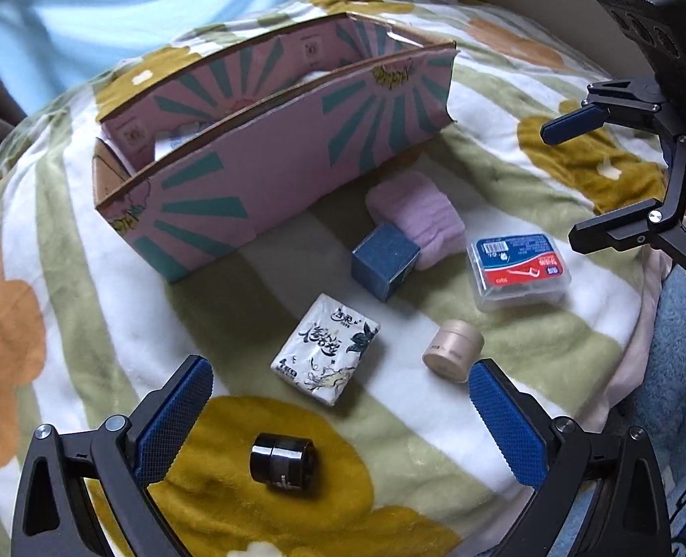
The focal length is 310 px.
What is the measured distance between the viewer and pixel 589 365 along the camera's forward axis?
0.163 m

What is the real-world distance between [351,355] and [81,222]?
1.044 ft

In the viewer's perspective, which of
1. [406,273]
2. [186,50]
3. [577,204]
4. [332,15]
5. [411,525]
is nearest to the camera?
[411,525]

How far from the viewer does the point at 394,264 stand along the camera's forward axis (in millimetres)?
203

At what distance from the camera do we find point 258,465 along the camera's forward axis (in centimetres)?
14.9

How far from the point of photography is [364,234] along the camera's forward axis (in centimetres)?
24.9

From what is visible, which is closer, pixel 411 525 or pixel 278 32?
pixel 411 525

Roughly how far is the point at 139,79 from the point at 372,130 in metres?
0.542

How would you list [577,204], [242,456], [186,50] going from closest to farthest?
[242,456], [577,204], [186,50]

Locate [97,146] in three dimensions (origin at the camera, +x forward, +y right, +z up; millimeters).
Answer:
(175, -206, 109)

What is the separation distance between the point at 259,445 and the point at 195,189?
0.529ft

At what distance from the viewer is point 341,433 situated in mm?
178

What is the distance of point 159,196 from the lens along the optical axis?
156mm

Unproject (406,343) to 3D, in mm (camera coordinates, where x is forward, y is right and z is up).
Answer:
(207, 44, -45)

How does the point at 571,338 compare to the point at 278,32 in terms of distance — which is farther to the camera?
the point at 278,32

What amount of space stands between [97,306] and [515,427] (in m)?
0.307

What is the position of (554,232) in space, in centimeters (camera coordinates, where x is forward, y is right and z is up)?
(23.2, 19.6, 4.2)

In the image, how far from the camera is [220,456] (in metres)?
0.165

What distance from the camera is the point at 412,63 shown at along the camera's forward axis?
7.65 inches

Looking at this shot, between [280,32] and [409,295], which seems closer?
[409,295]

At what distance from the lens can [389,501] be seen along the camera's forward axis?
5.82 inches

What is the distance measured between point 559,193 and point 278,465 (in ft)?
1.120

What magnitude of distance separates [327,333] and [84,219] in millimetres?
298
